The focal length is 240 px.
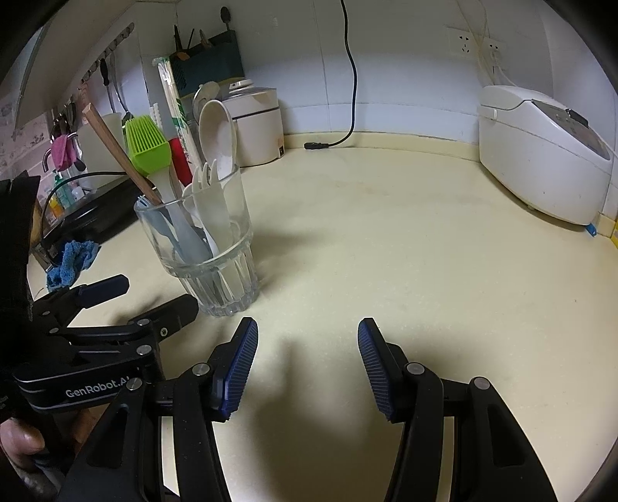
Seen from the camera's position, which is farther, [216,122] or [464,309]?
[464,309]

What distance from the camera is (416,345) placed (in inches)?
5.81

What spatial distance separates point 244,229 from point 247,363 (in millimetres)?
95

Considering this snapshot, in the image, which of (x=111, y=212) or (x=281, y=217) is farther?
(x=111, y=212)

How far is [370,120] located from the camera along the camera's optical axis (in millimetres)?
513

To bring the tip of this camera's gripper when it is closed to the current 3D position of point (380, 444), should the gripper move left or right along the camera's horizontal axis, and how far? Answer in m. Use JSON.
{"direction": "right", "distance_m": 0.042}

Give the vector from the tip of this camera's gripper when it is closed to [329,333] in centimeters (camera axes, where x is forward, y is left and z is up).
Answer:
(3.8, -1.6, -1.5)

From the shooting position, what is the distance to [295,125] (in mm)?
583

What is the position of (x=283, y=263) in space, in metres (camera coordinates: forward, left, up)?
(0.236, 0.022, -0.001)

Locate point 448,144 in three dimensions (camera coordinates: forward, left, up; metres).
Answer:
(0.467, -0.362, 0.302)

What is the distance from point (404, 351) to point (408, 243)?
0.129 metres

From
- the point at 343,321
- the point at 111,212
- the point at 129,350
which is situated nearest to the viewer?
the point at 129,350

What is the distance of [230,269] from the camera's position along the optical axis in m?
0.163

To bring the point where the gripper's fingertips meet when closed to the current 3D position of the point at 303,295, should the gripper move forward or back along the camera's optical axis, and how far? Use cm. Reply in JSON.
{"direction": "forward", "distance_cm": 7.0}

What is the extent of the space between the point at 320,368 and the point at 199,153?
0.190m

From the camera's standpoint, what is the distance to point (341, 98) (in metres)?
0.496

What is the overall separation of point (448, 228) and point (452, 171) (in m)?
0.245

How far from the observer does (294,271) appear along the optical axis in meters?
0.226

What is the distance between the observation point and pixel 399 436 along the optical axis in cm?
10.2

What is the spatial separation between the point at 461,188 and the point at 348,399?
0.380 m

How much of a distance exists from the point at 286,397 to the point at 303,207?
0.834 ft

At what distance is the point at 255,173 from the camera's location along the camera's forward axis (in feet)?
1.595

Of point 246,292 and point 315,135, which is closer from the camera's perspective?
point 246,292

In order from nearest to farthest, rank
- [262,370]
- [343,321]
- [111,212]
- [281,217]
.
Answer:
[262,370] → [343,321] → [281,217] → [111,212]

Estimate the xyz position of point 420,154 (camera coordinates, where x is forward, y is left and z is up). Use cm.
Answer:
(49.2, -28.3, 26.9)

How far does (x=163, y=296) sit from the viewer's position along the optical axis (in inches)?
8.65

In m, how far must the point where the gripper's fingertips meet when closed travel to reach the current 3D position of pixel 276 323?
0.058
